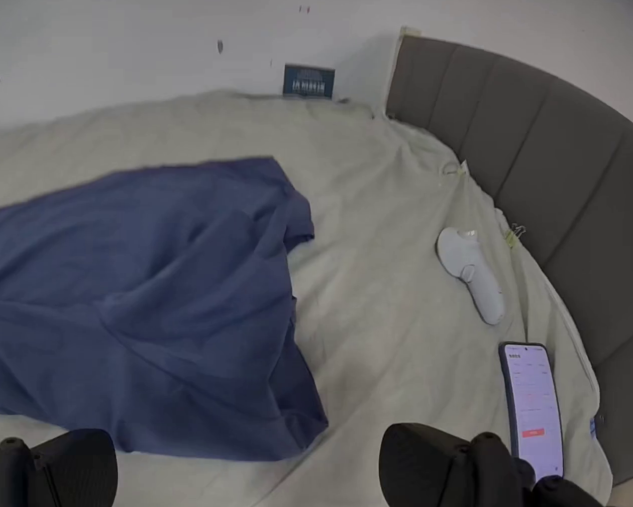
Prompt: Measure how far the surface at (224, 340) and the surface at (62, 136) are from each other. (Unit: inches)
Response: 30.6

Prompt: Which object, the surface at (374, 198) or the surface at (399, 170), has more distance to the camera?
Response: surface at (399, 170)

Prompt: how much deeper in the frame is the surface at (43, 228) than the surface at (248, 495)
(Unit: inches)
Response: 4.4

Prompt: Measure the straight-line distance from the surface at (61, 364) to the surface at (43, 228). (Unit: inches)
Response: 8.6

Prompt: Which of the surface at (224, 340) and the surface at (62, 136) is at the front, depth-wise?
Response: surface at (224, 340)

